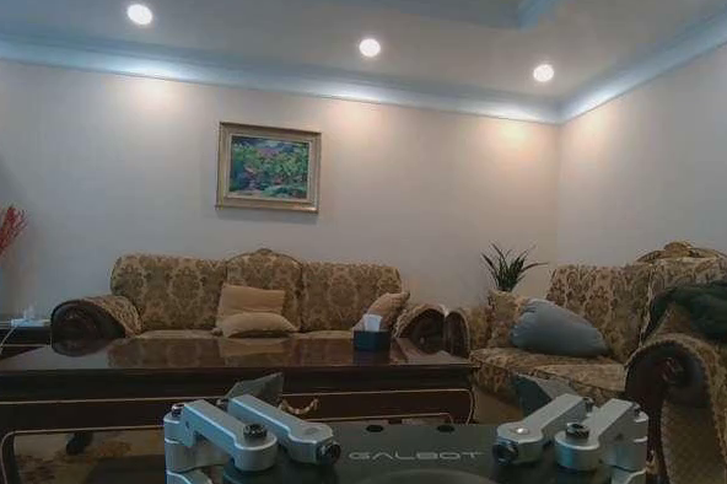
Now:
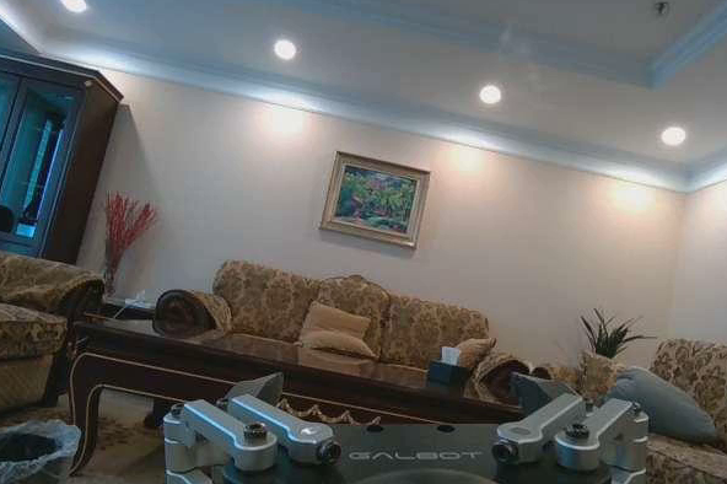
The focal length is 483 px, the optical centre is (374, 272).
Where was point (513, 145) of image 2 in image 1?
[399, 95]
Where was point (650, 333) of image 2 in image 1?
[543, 260]
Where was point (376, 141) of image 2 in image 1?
[259, 107]
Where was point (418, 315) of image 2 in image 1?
[331, 279]
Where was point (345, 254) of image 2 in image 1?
[248, 229]
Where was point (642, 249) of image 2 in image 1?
[528, 183]
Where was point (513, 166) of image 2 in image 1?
[401, 116]
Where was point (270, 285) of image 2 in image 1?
[175, 275]
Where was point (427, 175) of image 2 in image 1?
[319, 136]
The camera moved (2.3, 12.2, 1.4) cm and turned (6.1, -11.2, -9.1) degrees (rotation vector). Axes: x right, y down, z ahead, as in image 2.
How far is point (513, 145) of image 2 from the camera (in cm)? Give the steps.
Match in image 1: (399, 95)
Lens distortion: small
With the camera's turn undone = (399, 95) rotated by (-6.1, 11.2, 9.1) degrees = (517, 160)
Shift in y = 160 - 145 = 15 px
Pixels from centre = 160 - 272 = -112 px
Depth = (focal length * move down - pixels from centre * move ahead) / shift = (483 * 12.2 - (-112) * 1.4) / 15 = (5892.6 - (-156.8)) / 15 = 6049.4 / 15 = 403.3 cm
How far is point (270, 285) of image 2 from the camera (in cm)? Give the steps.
Match in image 1: (175, 275)
Lens distortion: small
With the camera's turn undone = (175, 275) rotated by (-6.1, 11.2, 9.1) degrees = (276, 302)
Shift in y = 302 - 285 = 17 px
Pixels from centre = 302 - 272 = 30 px
Depth = (focal length * move down - pixels from centre * move ahead) / shift = (483 * 12.2 - 30 * 1.4) / 17 = (5892.6 - 42) / 17 = 5850.6 / 17 = 344.2 cm
